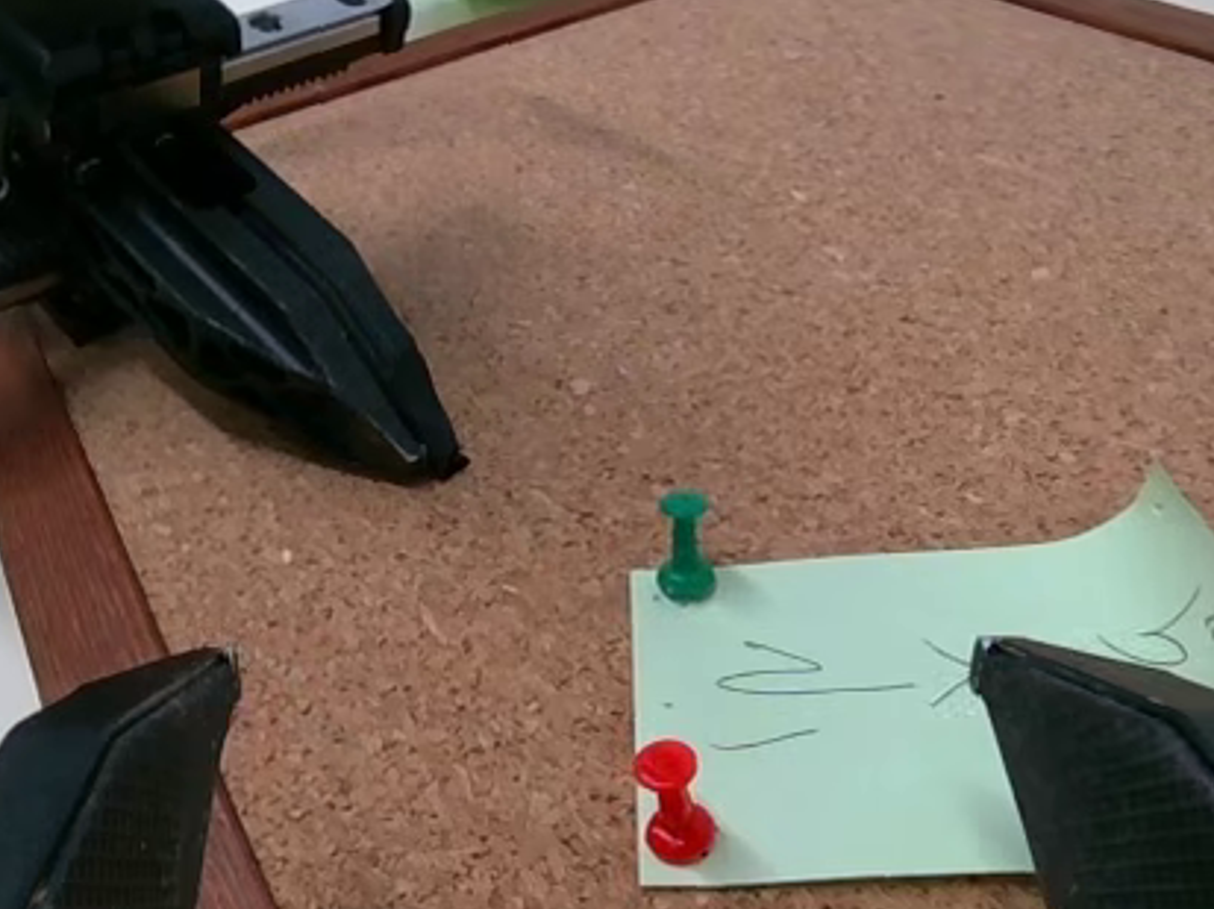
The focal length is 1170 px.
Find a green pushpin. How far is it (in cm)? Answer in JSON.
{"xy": [689, 578], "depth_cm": 15.7}
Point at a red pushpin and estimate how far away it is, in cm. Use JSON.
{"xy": [680, 833], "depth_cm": 12.8}
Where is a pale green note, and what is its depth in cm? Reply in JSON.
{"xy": [812, 681], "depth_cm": 14.5}
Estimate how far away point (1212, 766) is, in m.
0.073
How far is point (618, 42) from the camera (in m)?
0.314
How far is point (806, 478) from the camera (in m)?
0.172
